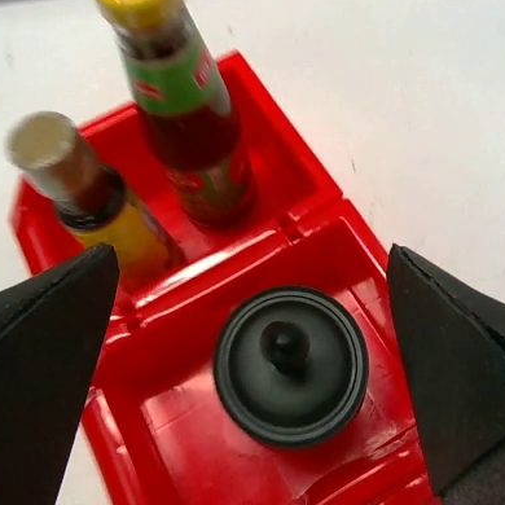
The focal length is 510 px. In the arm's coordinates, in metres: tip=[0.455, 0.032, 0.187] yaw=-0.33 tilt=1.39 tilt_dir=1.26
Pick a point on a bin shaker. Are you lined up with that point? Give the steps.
Bin shaker: pixel (288, 364)
Spot straight below the gripper: (271, 316)
Offset right in the image ≈ 0.009 m
Offset up in the image ≈ -0.023 m
Image right, in the arm's axes = (cos(yaw), sin(yaw)) = (cos(-0.33), sin(-0.33)) = (0.946, -0.324)
Image up, in the arm's axes = (-sin(yaw), cos(yaw)) = (0.324, 0.946)
Move = offset right * image right + offset up * image up = 0.009 * (0.946, -0.324) + (-0.023) * (0.324, 0.946) = (0.001, -0.025) m
Goal = tip + move = (0.455, 0.032) + (0.001, -0.025) = (0.456, 0.007) m
Length of the move = sqrt(0.001^2 + (-0.025)^2) = 0.025 m
Lined up (within 0.02 m)? 0.025 >= 0.02, so no
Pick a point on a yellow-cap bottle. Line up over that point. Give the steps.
Yellow-cap bottle: pixel (175, 78)
Spot straight below the gripper: (271, 316)
Offset right in the image ≈ -0.035 m
Offset up in the image ≈ 0.087 m
Image right, in the arm's axes = (cos(yaw), sin(yaw)) = (cos(-0.33), sin(-0.33)) = (0.946, -0.324)
Image up, in the arm's axes = (-sin(yaw), cos(yaw)) = (0.324, 0.946)
Move = offset right * image right + offset up * image up = -0.035 * (0.946, -0.324) + 0.087 * (0.324, 0.946) = (-0.005, 0.094) m
Goal = tip + move = (0.455, 0.032) + (-0.005, 0.094) = (0.450, 0.126) m
Length of the move = sqrt((-0.005)^2 + 0.094^2) = 0.094 m
Already lined up (within 0.02 m)? 0.094 >= 0.02, so no
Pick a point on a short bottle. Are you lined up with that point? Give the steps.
Short bottle: pixel (97, 201)
Spot straight below the gripper: (271, 316)
Offset right in the image ≈ -0.079 m
Offset up in the image ≈ 0.053 m
Image right, in the arm's axes = (cos(yaw), sin(yaw)) = (cos(-0.33), sin(-0.33)) = (0.946, -0.324)
Image up, in the arm's axes = (-sin(yaw), cos(yaw)) = (0.324, 0.946)
Move = offset right * image right + offset up * image up = -0.079 * (0.946, -0.324) + 0.053 * (0.324, 0.946) = (-0.058, 0.076) m
Goal = tip + move = (0.455, 0.032) + (-0.058, 0.076) = (0.397, 0.108) m
Length of the move = sqrt((-0.058)^2 + 0.076^2) = 0.096 m
Lined up (within 0.02 m)? 0.096 >= 0.02, so no
